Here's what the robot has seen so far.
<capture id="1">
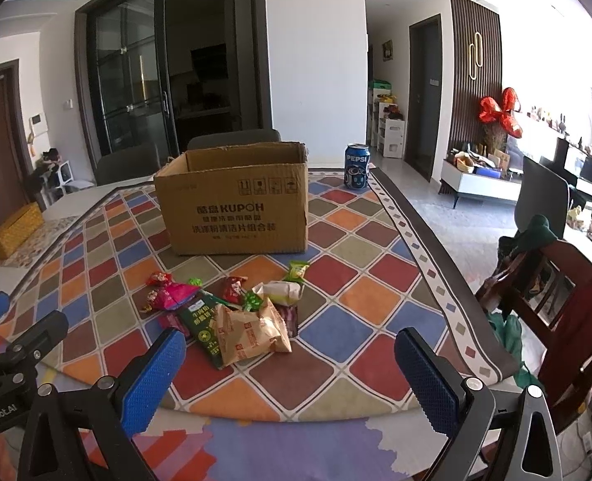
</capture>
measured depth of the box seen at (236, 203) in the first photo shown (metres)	0.36
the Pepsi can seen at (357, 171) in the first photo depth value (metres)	0.60
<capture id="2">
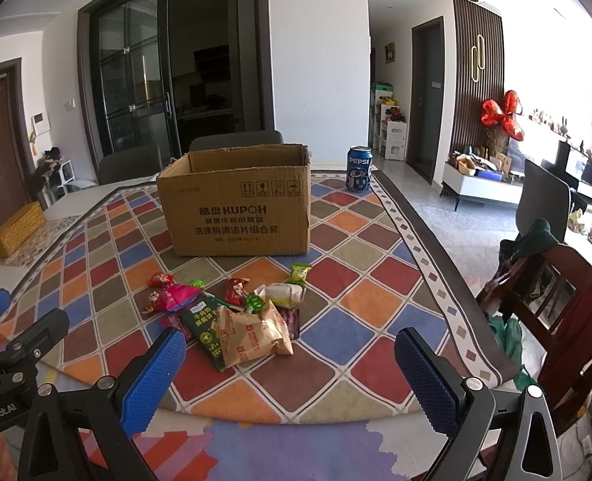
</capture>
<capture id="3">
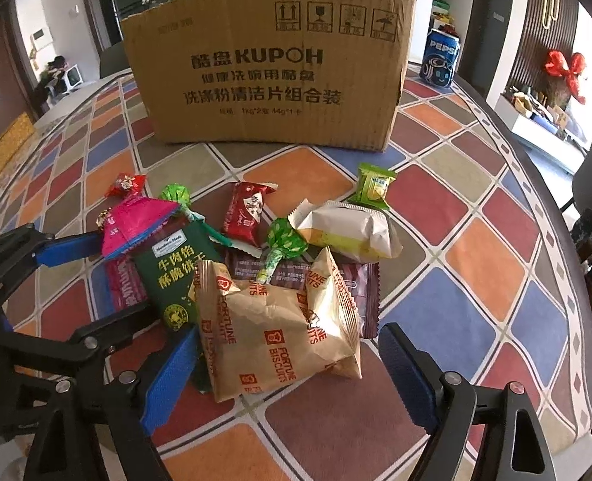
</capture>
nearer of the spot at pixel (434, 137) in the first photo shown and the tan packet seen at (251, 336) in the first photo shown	tan packet seen at (251, 336) in the first photo shown
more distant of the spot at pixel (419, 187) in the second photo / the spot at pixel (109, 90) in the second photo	spot at pixel (419, 187) in the second photo
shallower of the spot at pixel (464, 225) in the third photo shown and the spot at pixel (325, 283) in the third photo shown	spot at pixel (325, 283) in the third photo shown
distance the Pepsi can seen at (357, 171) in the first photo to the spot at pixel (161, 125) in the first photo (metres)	1.66
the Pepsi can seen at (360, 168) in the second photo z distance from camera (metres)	0.60
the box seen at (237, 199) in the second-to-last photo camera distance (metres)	0.35
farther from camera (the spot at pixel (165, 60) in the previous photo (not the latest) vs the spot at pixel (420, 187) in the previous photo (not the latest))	spot at pixel (420, 187) in the previous photo (not the latest)
